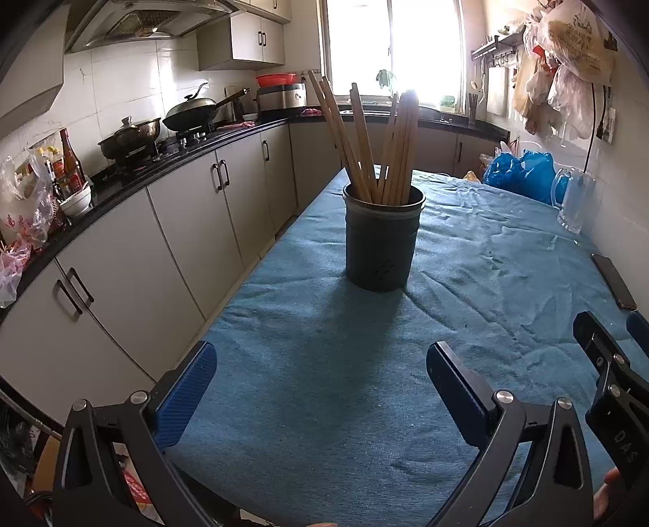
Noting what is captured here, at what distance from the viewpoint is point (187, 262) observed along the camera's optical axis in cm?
92.6

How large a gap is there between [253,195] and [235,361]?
1.246 m

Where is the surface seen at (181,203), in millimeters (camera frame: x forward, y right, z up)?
(829, -543, 262)

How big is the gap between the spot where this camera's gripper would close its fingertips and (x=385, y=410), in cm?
9.4

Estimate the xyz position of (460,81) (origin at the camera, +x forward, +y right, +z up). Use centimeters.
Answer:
(131.9, 111.2, 152.0)

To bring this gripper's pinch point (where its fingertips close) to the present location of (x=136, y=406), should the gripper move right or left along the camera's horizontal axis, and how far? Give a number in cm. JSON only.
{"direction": "left", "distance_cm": 6.1}

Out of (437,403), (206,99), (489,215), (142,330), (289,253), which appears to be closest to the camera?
(437,403)

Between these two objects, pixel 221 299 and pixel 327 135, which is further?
pixel 327 135

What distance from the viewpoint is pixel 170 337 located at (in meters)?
0.877

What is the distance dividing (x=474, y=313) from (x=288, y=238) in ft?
0.860

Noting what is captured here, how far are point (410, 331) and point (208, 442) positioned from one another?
0.203 metres

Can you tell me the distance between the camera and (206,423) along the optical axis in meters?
0.157

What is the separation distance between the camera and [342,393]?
0.592ft

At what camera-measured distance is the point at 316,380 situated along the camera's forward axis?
0.191 meters

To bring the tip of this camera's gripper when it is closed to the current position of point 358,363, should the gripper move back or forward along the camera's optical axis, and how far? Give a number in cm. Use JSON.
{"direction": "forward", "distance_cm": 7.1}

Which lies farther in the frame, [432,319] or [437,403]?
[432,319]

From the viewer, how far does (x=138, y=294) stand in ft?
2.288

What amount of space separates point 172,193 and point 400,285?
869mm

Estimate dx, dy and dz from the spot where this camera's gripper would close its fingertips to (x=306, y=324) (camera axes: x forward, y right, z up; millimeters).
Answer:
(105, -15, -16)

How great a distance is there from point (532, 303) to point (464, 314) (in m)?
0.117

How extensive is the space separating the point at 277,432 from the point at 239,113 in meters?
1.937

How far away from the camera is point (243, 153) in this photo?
1122 millimetres

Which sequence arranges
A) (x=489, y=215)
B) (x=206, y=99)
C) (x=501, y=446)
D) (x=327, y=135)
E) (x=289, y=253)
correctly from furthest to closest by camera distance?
1. (x=327, y=135)
2. (x=206, y=99)
3. (x=489, y=215)
4. (x=289, y=253)
5. (x=501, y=446)

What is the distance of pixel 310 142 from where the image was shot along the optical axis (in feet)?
5.012

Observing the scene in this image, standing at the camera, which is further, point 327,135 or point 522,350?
point 327,135

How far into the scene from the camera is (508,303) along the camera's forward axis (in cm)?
24.0

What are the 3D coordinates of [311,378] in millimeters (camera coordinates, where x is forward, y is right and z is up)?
(192, -9, -88)
